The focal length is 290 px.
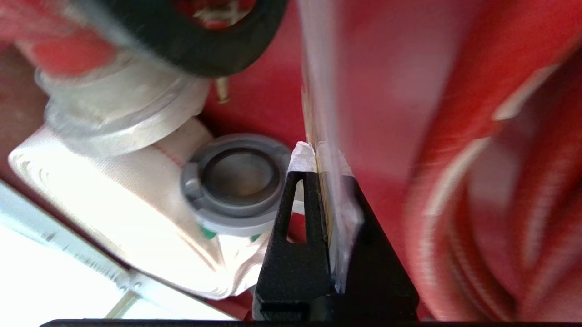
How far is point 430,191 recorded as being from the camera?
0.10m

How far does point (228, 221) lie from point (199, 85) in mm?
107

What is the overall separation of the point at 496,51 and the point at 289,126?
211 millimetres

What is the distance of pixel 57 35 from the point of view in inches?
5.44

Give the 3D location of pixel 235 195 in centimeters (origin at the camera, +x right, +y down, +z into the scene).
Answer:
(-4.9, 2.6, 25.2)

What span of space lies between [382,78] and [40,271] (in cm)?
72.6

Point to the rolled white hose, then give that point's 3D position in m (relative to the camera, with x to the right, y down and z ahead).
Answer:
(127, 213), at (-0.162, 0.048, 0.286)

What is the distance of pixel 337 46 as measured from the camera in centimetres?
20.5

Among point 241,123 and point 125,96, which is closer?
point 125,96

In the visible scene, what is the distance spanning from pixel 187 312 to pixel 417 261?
35.3 centimetres

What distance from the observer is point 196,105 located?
19.1 cm

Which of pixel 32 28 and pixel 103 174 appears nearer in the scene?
pixel 32 28

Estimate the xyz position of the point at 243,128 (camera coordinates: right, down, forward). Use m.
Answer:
(-0.050, -0.038, 0.304)

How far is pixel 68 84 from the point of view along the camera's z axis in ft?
0.53

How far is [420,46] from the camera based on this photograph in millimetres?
183

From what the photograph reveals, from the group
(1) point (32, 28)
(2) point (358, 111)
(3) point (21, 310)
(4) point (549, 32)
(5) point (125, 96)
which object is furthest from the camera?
(3) point (21, 310)

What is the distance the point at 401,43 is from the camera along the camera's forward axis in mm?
187

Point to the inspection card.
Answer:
(325,118)

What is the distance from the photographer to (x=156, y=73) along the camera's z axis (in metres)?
0.17
